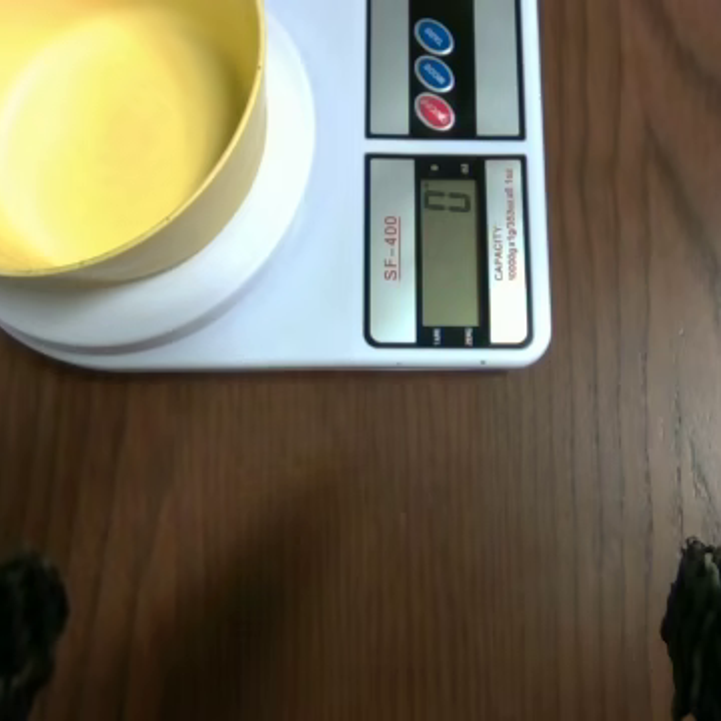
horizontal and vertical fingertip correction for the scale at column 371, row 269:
0.1cm to the right, then 0.4cm up
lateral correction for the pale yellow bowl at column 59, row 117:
left
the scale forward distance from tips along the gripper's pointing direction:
13.9cm
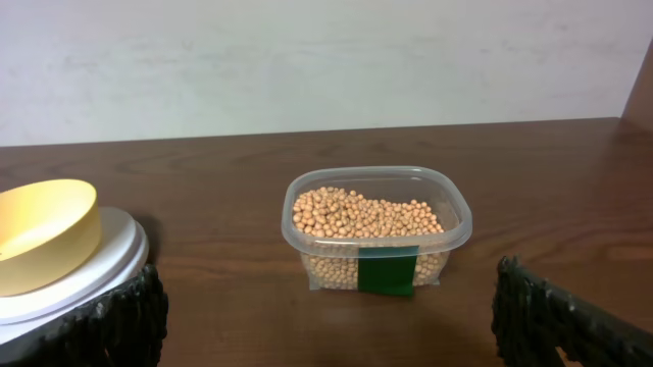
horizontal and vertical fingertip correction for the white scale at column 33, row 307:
23.3cm to the left, then 12.9cm down
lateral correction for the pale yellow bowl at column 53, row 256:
left
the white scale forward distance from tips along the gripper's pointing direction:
12.3cm
